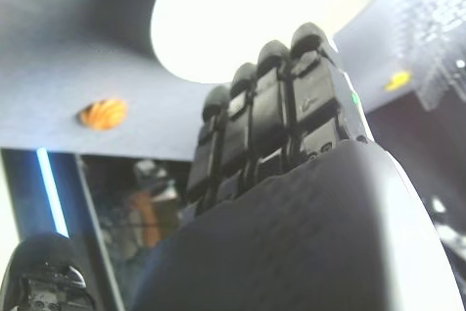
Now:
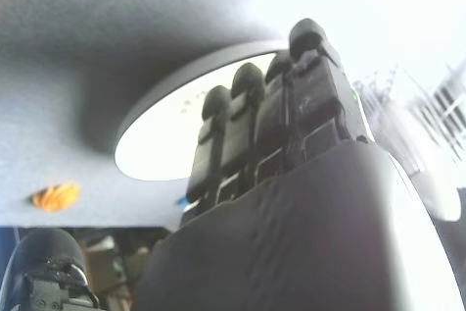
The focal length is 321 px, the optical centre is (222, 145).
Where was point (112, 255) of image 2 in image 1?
[173, 204]
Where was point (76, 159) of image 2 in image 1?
[116, 63]
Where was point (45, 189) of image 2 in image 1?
[91, 105]
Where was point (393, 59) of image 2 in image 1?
out of view
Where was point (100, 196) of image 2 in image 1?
[149, 118]
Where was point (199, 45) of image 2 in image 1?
out of view
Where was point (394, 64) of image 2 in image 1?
out of view
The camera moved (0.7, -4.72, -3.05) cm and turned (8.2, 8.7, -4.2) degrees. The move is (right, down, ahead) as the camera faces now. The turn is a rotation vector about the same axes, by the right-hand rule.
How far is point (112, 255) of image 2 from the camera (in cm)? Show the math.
Match in image 1: (173, 204)
Lens distortion: small
Without the rotation = (173, 204) rotated by (-8.2, -8.7, 4.2) degrees = (112, 250)
Shift in y = 250 − 255 = -5 px, too small to triangulate
Estimated depth ≈ 261.3 cm
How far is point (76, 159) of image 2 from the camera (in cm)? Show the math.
Match in image 1: (116, 63)
Lens distortion: small
Without the rotation = (116, 63) rotated by (-8.2, -8.7, 4.2) degrees = (68, 97)
Shift in y = 97 − 159 = -62 px
Pixels from centre = 97 − 145 = -48 px
Depth = (focal length × move down − pixels from centre × move ahead) ÷ shift = (321 × (-4.72) − (-48) × (-3.05)) ÷ (-62) = (-1515.12 − 146.4) ÷ (-62) = -1661.52 ÷ (-62) = 26.8 cm
